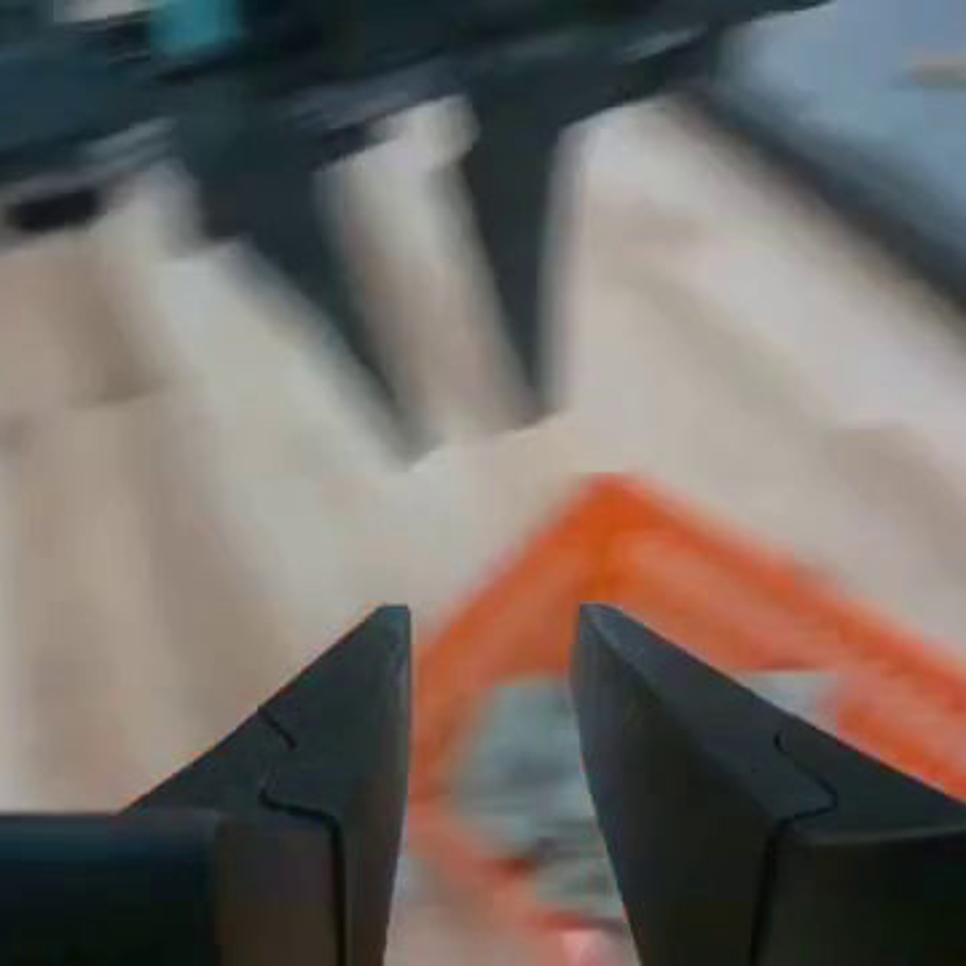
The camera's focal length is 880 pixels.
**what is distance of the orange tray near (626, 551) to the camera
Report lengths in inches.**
10.1 inches.

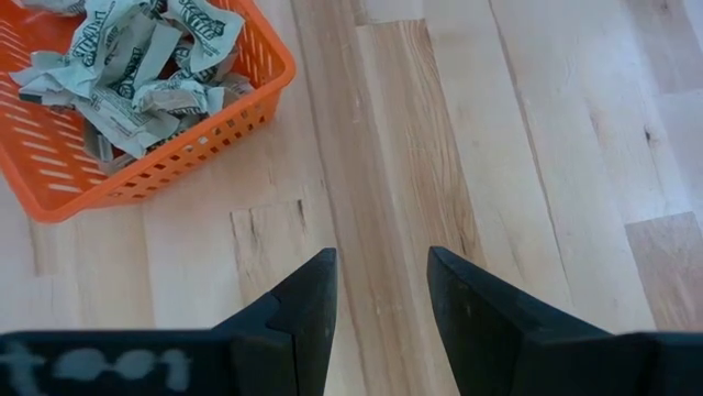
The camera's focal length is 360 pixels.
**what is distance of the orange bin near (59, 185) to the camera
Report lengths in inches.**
5.6 inches.

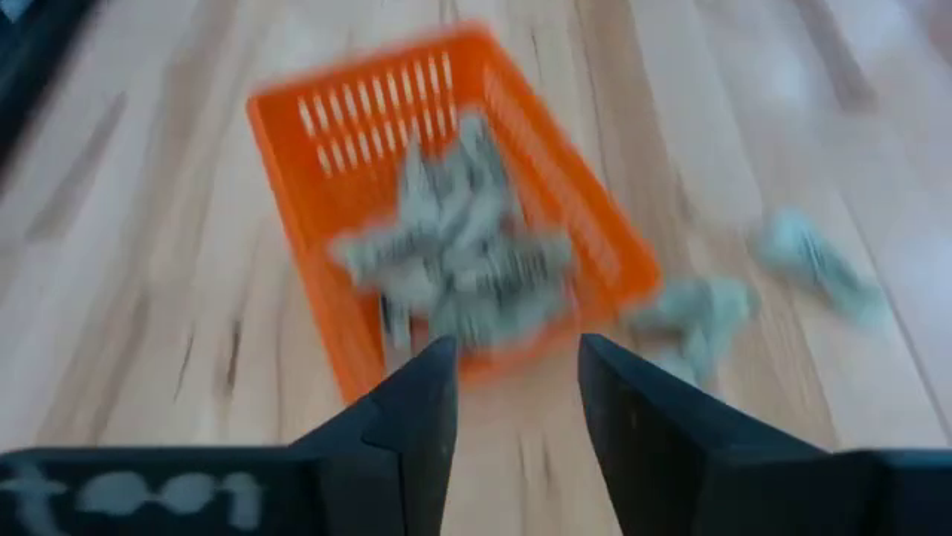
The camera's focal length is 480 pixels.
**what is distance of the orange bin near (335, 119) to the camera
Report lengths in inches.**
8.8 inches.

